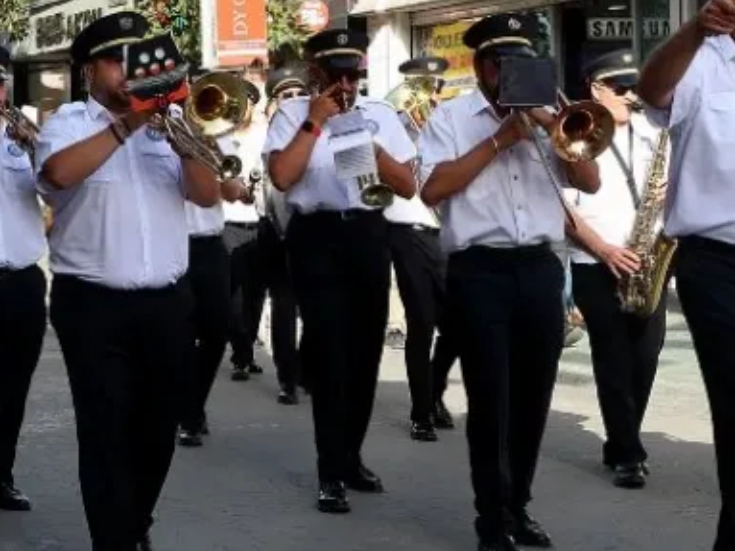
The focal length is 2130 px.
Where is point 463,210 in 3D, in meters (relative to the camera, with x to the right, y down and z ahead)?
(0.34, -0.23, 7.48)

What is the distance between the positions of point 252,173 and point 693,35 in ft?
22.8

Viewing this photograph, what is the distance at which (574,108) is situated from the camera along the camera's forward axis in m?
7.30

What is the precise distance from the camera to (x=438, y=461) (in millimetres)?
9976

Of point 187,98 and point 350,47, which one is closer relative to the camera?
point 187,98

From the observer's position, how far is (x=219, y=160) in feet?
21.9

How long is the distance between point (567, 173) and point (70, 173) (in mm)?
1879

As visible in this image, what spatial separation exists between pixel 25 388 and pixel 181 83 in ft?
8.30

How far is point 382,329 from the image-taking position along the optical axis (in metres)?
8.82

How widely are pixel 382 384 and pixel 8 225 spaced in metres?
5.10

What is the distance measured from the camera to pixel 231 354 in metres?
14.2

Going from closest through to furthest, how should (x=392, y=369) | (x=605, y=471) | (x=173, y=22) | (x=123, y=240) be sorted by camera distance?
1. (x=123, y=240)
2. (x=605, y=471)
3. (x=392, y=369)
4. (x=173, y=22)

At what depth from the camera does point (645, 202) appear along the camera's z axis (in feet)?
29.1

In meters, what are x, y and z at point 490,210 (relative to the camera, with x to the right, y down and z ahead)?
(0.43, -0.23, 7.44)

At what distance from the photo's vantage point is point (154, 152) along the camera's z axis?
6.90 m

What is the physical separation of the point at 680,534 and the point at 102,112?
9.17ft

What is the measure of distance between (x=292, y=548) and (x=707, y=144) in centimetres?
239

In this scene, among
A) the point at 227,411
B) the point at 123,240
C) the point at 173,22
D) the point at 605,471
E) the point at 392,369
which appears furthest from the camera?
the point at 173,22

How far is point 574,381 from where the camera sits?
1334 centimetres

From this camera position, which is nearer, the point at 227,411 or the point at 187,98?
the point at 187,98

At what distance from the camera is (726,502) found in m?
6.44

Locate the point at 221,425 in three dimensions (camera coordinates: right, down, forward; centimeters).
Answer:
(-78, 80, 1141)

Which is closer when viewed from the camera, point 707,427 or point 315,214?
point 315,214
